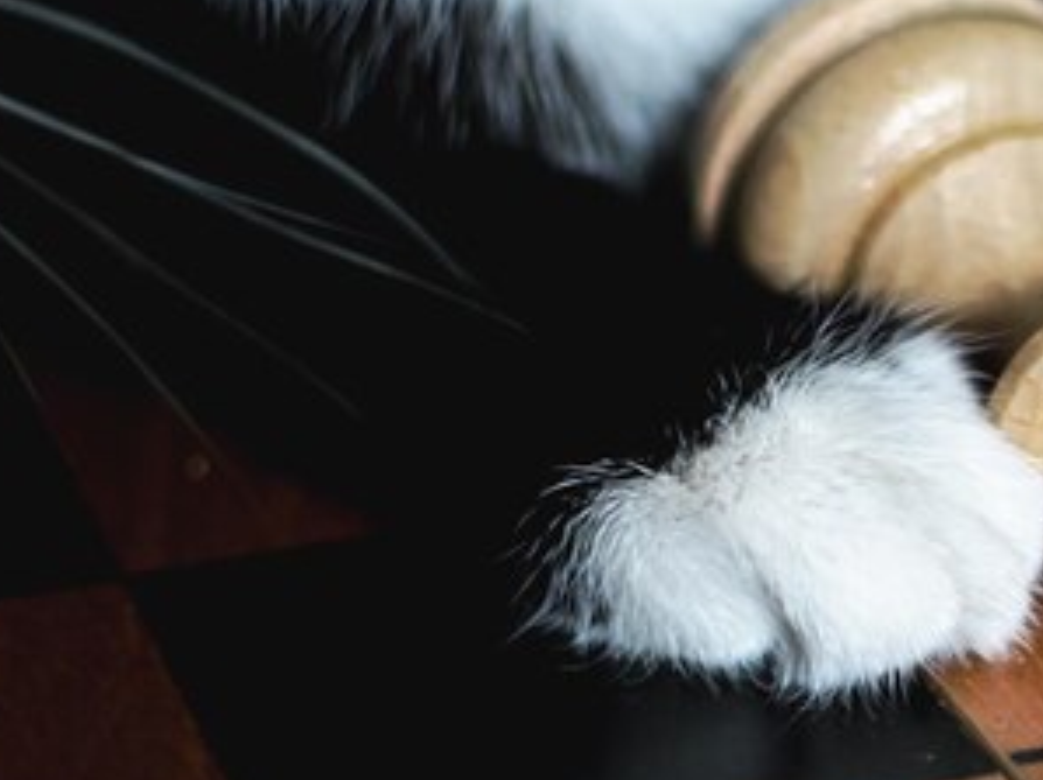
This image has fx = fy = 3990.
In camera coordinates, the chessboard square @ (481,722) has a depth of 8.2 in.
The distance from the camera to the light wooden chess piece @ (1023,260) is 9.1 in.
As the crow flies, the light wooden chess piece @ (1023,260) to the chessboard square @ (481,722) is 1.7 in.
